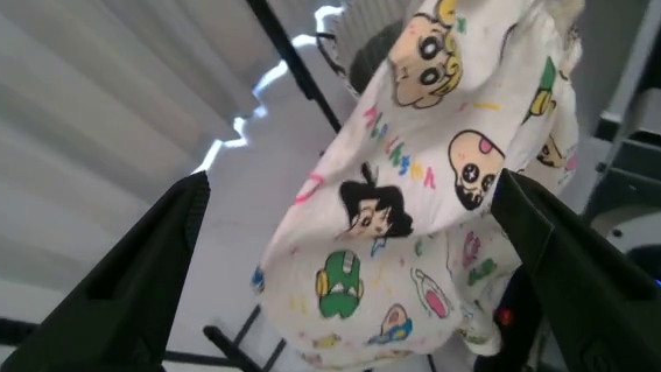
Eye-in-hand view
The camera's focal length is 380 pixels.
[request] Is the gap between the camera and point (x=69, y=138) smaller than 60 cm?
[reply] No
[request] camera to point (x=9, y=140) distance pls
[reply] 103 cm
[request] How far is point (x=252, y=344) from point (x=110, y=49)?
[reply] 101 cm
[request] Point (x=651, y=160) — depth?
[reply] 37 cm
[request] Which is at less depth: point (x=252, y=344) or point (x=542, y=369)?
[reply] Point (x=542, y=369)
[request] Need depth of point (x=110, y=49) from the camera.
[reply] 115 cm
